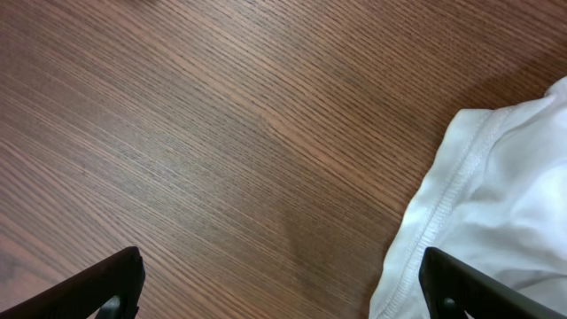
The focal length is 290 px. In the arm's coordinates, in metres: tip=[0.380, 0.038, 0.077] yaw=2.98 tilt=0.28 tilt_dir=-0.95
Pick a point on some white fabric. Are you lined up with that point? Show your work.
White fabric: pixel (487, 211)
Going straight down, the gripper lands at: (311, 179)
Error right in the image ≈ 0.099 m
Error up in the image ≈ -0.010 m
Image right, in the arm's axes = (cos(yaw), sin(yaw)) = (cos(2.98), sin(2.98)) = (-0.987, 0.161)
Image up, in the arm's axes = (-sin(yaw), cos(yaw)) = (-0.161, -0.987)
Move = error right * image right + error up * image up = 0.099 * (-0.987, 0.161) + (-0.010) * (-0.161, -0.987) = (-0.096, 0.026) m
New position = tip + move = (0.380, 0.038) + (-0.096, 0.026) = (0.284, 0.064) m
Distance to move = sqrt((-0.096)^2 + 0.026^2) = 0.099 m
Lined up (within 0.02 m)? 0.099 >= 0.02, so no
